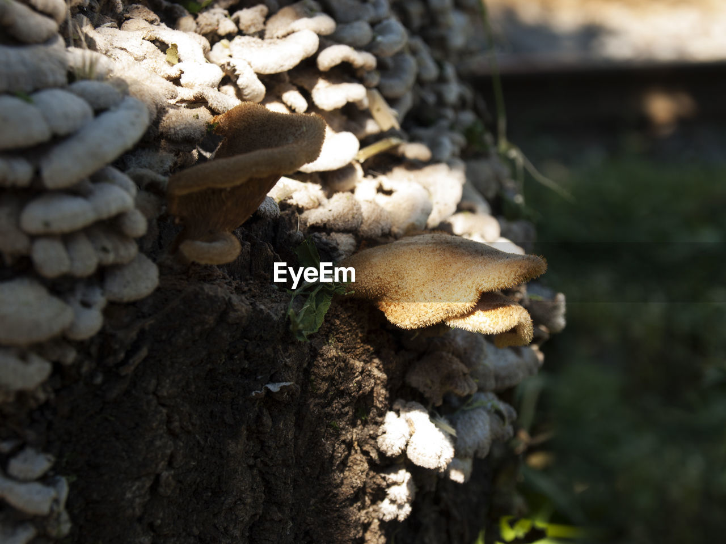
<question>what is distance between the brown mushroom cap near 446,283 and the white fungus cluster near 415,437
(1) 0.09 metres
(2) 0.06 metres
(3) 0.04 metres</question>
<answer>2</answer>
<question>does the white fungus cluster near 415,437 exceed 0.4 metres in distance from the camera
(1) Yes
(2) No</question>
<answer>2</answer>
<question>Which has the larger distance to the camera, pixel 237,390 or pixel 304,77?
(1) pixel 237,390
(2) pixel 304,77</question>
<answer>2</answer>
<question>distance from camera to the brown mushroom cap near 446,283?
(1) 0.16 metres
(2) 0.26 metres
(3) 0.75 metres
(4) 0.44 metres</question>
<answer>2</answer>
<question>For pixel 131,15 and the small white mushroom near 95,144, which is farther from the camera?
(1) pixel 131,15
(2) the small white mushroom near 95,144</question>
<answer>1</answer>
